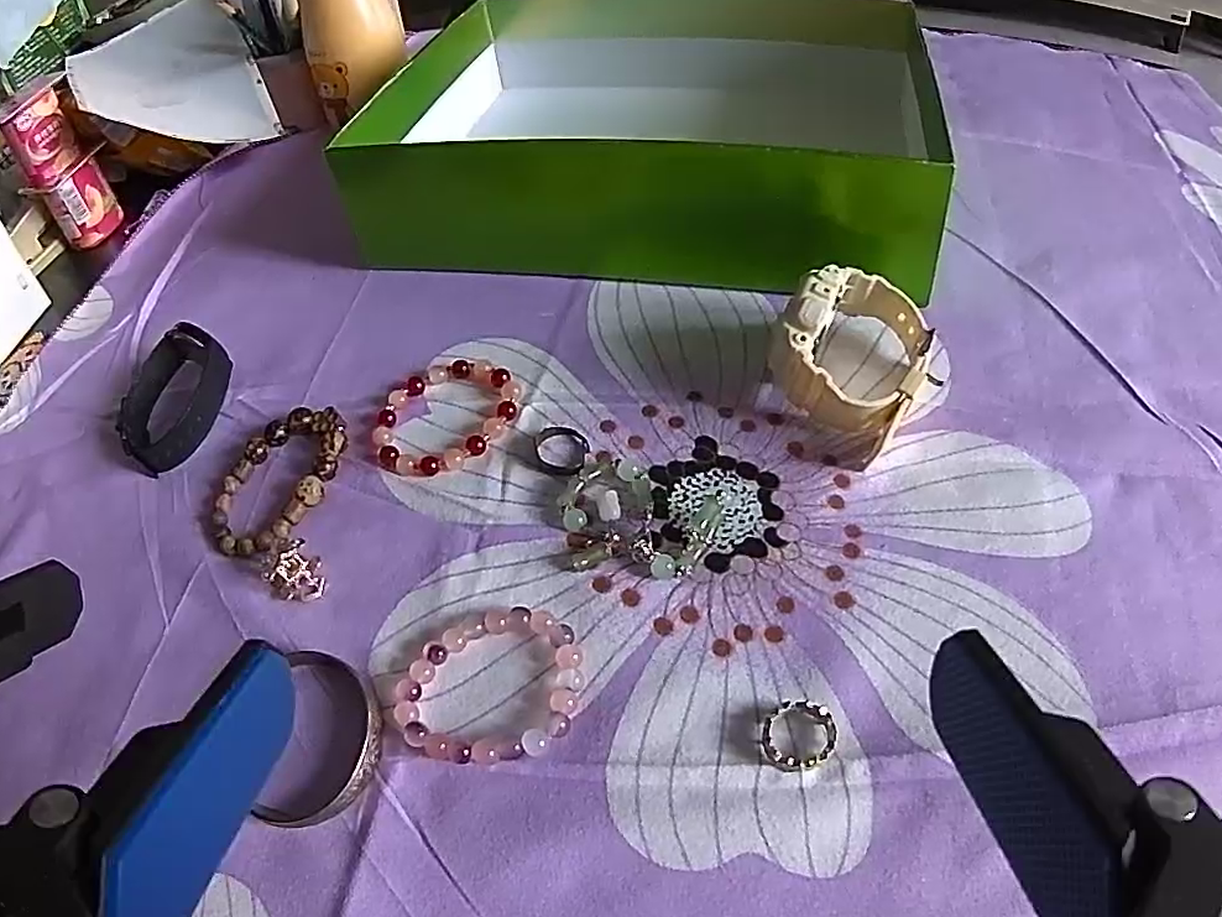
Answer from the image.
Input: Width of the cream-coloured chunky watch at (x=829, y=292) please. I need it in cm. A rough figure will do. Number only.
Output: 6
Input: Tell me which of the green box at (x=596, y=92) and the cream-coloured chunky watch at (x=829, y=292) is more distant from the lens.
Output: green box
